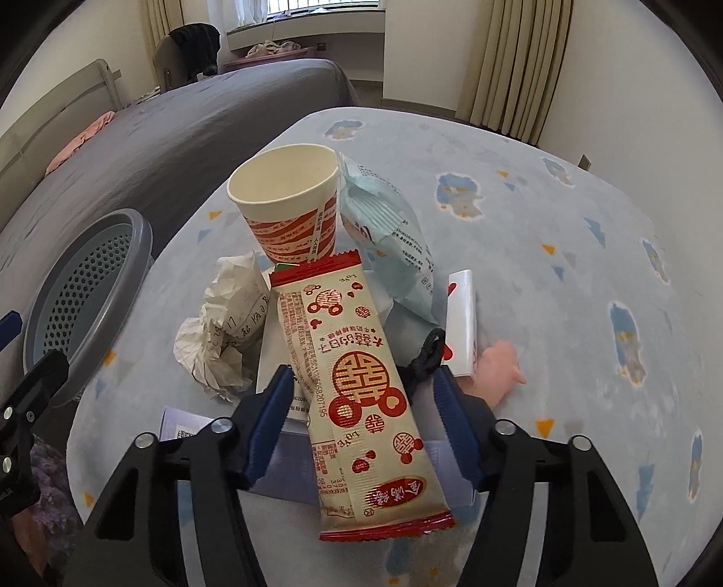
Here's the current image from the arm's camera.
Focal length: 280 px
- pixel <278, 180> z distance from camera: 17.2 cm
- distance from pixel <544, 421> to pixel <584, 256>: 19.2 cm
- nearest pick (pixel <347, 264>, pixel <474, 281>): pixel <347, 264>
